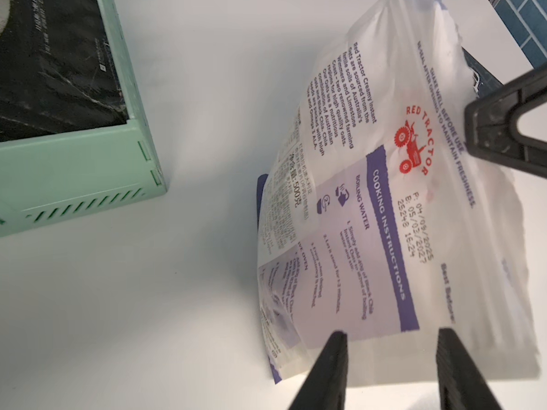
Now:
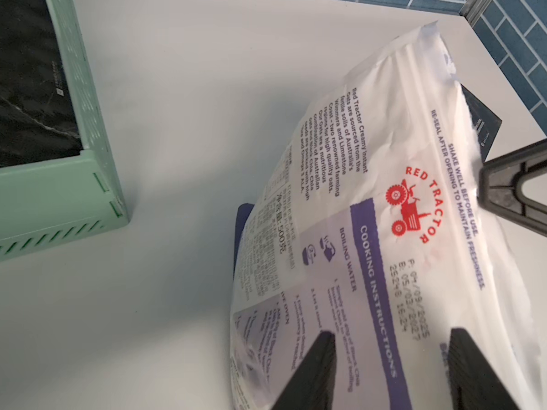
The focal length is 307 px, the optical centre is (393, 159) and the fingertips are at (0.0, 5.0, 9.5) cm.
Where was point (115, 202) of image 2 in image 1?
[155, 171]
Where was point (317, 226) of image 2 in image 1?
[335, 178]
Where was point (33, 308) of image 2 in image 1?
[87, 265]
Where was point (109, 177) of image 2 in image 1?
[150, 147]
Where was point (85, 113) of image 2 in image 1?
[129, 88]
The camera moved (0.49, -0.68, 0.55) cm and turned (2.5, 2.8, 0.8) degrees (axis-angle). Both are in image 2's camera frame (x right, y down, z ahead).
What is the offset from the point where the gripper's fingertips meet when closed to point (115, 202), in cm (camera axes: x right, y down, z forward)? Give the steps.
Match in image 1: (155, 171)
Lens distortion: small
With the camera's turn undone = (155, 171) rotated by (-2.5, -2.8, -0.8) degrees = (130, 189)
Parallax in x = 130 − 115 = 15 px
Pixels from centre = 130 − 393 = -263 px
Depth = (focal length × move right − pixels from centre × move ahead) ÷ parallax = (307 × 0.49 − (-263) × 0.55) ÷ 15 = (150.43 − (-144.65)) ÷ 15 = 295.08 ÷ 15 = 19.7 cm
Right of the camera ≈ -17.8 cm
Down from the camera ≈ 2.5 cm
From the fingertips = (right, down, depth) − fingertips = (-17.8, 2.5, 19.7) − (0.0, 5.0, 9.5) = (-17.8, -2.5, 10.2) cm
Between the fingers? no
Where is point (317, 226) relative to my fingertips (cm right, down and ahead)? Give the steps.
Match in image 1: (335, 178)
Lens distortion: small, but non-square pixels can throw off triangulation
Depth ≈ 12.4 cm
Right of the camera ≈ -3.0 cm
Down from the camera ≈ 2.5 cm
From the fingertips = (right, down, depth) − fingertips = (-3.0, 2.5, 12.4) − (0.0, 5.0, 9.5) = (-3.0, -2.5, 2.9) cm
Between the fingers? no
